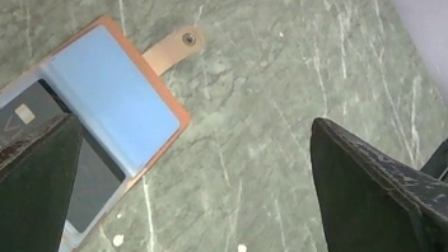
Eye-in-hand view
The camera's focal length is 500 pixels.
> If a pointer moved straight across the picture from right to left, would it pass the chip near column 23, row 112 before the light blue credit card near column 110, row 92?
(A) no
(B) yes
A
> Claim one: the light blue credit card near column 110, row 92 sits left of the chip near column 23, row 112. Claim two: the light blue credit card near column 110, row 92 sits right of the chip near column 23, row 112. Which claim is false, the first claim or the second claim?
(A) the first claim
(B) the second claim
A
